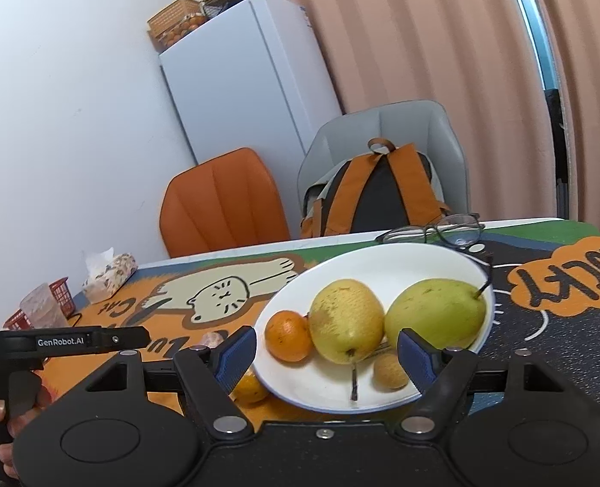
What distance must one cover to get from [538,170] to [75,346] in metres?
1.622

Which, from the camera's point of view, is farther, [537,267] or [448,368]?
[537,267]

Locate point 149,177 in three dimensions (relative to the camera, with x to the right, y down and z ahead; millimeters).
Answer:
(-577, -255, 1105)

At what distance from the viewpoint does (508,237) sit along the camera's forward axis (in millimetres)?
327

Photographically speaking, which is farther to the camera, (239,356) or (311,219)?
(311,219)

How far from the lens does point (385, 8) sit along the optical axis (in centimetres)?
109.8

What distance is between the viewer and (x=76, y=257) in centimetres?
82.4

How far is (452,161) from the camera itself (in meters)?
0.631

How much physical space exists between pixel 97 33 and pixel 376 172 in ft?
3.880

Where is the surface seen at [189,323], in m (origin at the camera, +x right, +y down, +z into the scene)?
(-0.153, 0.107, 0.411)

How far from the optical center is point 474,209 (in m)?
1.350

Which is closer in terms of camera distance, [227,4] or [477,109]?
[227,4]

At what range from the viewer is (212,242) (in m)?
1.177

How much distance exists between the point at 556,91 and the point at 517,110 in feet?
0.865

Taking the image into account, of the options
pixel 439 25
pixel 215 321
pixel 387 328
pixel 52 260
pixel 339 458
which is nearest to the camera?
pixel 339 458

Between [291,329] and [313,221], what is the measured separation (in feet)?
1.758

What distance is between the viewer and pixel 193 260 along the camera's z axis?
0.646 m

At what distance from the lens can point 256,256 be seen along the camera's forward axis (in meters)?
0.540

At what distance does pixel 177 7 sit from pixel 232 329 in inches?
51.42

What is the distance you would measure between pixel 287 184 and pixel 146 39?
0.928 meters

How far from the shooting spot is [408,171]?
25.74 inches

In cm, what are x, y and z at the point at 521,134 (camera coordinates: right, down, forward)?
(96.7, -50.1, 110.5)

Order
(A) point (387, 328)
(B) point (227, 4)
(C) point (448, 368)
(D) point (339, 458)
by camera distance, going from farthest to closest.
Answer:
(B) point (227, 4) → (A) point (387, 328) → (C) point (448, 368) → (D) point (339, 458)
